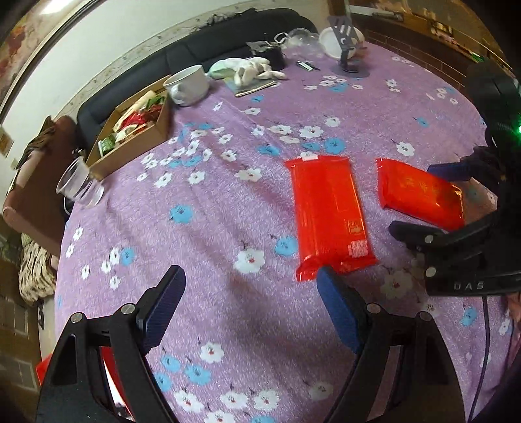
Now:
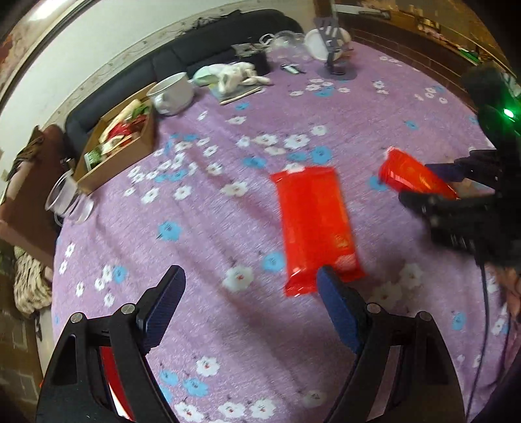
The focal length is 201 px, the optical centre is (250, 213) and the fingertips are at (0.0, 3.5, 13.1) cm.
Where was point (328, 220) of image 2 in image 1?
[341, 207]
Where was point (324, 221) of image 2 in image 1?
[337, 207]
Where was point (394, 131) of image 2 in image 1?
[405, 128]
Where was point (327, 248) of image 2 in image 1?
[339, 233]
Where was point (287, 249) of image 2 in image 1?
[299, 233]
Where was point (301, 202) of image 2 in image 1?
[314, 189]
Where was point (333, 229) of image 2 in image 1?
[346, 215]
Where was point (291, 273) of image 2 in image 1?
[303, 257]
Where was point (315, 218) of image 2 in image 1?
[329, 204]
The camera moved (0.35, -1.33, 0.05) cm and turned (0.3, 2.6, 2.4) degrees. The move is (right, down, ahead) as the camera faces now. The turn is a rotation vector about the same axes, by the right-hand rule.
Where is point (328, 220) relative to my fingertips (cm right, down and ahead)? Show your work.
Match in image 1: (341, 207)
Lens distortion: too large to triangulate
Estimated depth ~ 15.2 cm
Right of the camera ~ 6.2 cm
Down from the camera ~ 0.6 cm
Offset = (right, down, depth) - fingertips = (6.2, 0.6, 15.2) - (0.0, 3.5, 13.1) = (6.2, -2.9, 2.1) cm
Between the fingers? no
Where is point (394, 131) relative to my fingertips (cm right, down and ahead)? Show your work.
Match in image 1: (405, 128)
Lens distortion: too large to triangulate
Estimated depth ~ 19.7 cm
Right of the camera ~ 18.9 cm
Down from the camera ~ -10.7 cm
Offset = (right, down, depth) - fingertips = (18.9, -10.7, 19.7) - (0.0, 3.5, 13.1) = (18.9, -14.2, 6.6) cm
Between the fingers? no
